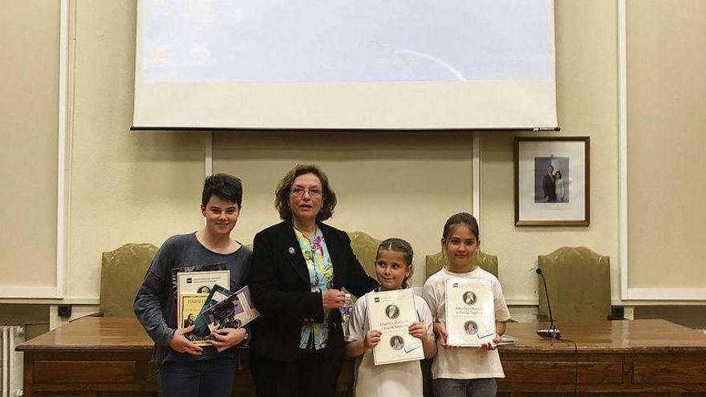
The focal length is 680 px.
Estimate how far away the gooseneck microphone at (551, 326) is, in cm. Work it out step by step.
Edge pixels: (536, 268), (556, 339)
Physical size parallel to the image plane ≈ 39.7 cm
Size in pixels = √((556 − 536)² + (339 − 268)²) = 74 px
Depth = focal length × physical size / size in pixels = 680 × 39.7 / 74 = 364.8 cm
